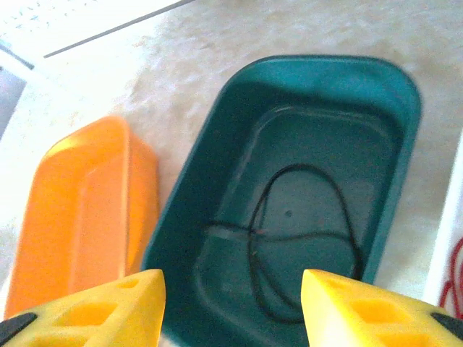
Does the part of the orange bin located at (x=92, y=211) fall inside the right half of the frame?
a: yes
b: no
b
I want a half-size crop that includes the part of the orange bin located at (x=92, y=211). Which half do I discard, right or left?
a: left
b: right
b
